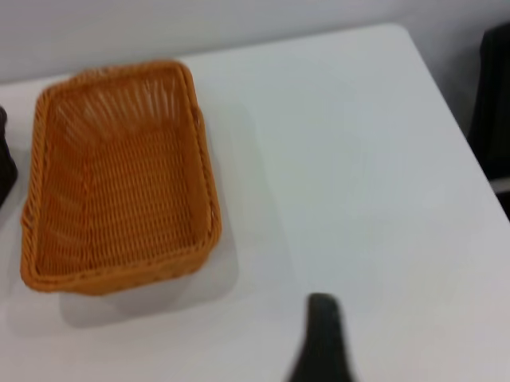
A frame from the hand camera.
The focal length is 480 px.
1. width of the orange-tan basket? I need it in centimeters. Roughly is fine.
19
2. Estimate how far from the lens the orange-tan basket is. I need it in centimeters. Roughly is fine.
61
